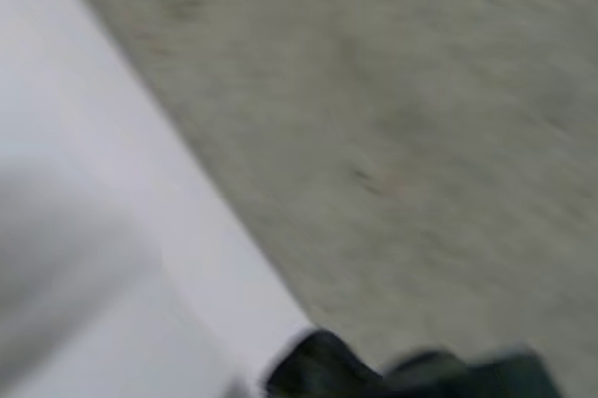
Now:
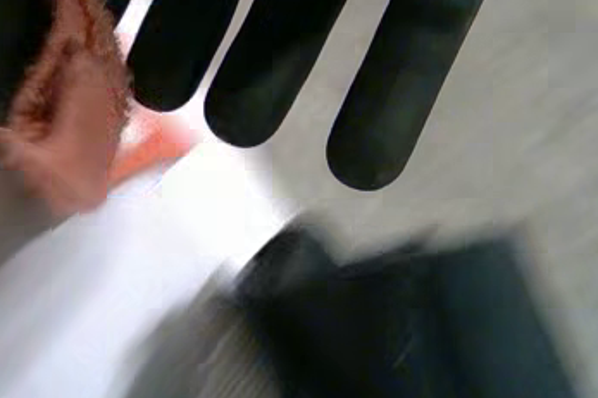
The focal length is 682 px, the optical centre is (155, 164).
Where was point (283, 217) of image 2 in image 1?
[301, 311]
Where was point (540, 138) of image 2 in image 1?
[555, 213]
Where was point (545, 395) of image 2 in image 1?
out of view
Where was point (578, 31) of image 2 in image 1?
[579, 105]
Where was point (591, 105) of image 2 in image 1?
out of view
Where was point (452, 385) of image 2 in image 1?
out of view
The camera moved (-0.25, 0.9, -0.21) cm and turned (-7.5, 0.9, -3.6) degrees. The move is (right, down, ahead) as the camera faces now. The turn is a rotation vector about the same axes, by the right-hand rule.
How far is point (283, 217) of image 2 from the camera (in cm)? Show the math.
Same point in image 1: (301, 311)
Lens distortion: small
Corrected for the turn = (301, 311) rotated by (7.5, -0.9, 3.6) degrees = (281, 228)
Parallax in y = 228 - 217 = 11 px
Pixels from centre = 228 - 164 = 64 px
Depth = (focal length * move down - pixels from centre * move ahead) / parallax = (682 * 0.9 - 64 * (-0.21)) / 11 = (613.8 - (-13.44)) / 11 = 627.24 / 11 = 57.0 cm
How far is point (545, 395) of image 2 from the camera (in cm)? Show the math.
Same point in image 1: out of view, so can't triangulate
Estimated depth ~ 16.0 cm
